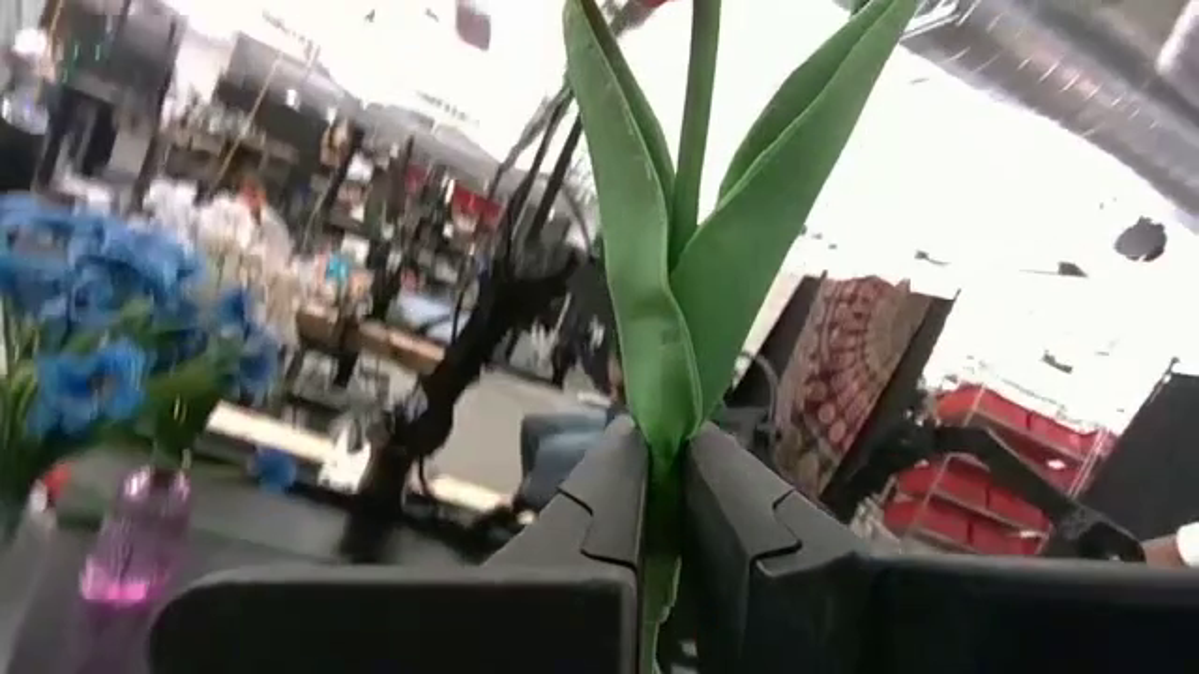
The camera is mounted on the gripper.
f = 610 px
(1) What length does the bottle seen at <135, 555> have? Give it in inches. Digits only.
Solution: 4.7
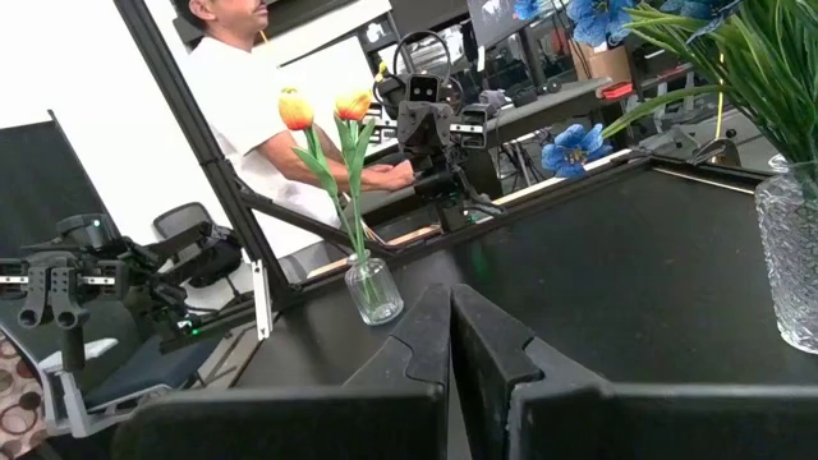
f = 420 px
(2) What length does the vase seen at <371, 283> have? Give it in inches. Digits only.
Solution: 3.7
